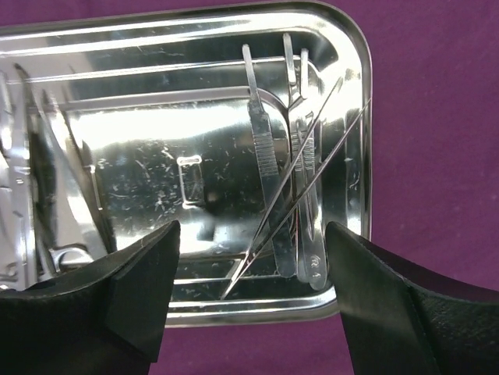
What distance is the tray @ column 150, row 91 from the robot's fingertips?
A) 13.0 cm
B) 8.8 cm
B
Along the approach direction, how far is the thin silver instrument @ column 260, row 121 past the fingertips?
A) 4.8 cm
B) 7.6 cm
A
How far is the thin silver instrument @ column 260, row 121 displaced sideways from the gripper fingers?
Right: 0.4 cm
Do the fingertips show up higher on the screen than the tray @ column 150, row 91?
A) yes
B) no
B
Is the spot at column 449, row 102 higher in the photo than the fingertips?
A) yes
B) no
A
